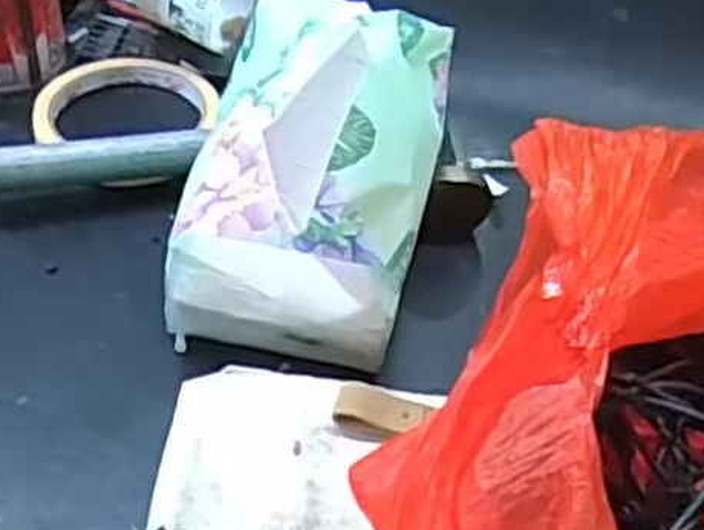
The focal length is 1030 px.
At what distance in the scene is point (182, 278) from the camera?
40.0 cm

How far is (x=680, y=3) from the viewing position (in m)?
0.567

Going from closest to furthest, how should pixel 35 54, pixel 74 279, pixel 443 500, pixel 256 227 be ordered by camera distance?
pixel 443 500 → pixel 256 227 → pixel 74 279 → pixel 35 54

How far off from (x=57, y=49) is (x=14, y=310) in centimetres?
17.7

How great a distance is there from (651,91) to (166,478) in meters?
0.353

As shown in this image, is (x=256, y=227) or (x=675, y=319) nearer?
(x=675, y=319)

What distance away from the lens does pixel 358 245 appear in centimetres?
38.0

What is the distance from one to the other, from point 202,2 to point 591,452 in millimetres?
339

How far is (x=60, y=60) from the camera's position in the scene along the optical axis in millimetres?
554

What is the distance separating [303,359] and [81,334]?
9.5cm

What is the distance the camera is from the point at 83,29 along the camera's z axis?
1.870ft

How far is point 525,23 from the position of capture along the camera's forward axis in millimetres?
571

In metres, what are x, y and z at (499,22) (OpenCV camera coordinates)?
(0.080, -0.132, 0.572)

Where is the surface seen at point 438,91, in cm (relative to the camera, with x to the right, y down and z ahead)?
(3.8, -7.7, 46.2)

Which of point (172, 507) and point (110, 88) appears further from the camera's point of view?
point (110, 88)

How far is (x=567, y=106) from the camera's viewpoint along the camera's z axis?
56.8 cm

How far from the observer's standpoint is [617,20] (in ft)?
1.852

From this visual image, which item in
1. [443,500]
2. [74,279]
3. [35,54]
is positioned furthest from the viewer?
[35,54]

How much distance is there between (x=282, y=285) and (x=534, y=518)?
0.150 m

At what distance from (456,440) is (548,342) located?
0.110ft

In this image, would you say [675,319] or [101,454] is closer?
[675,319]

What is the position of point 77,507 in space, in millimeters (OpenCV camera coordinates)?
(-100, 88, 366)

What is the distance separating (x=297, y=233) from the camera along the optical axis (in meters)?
0.376
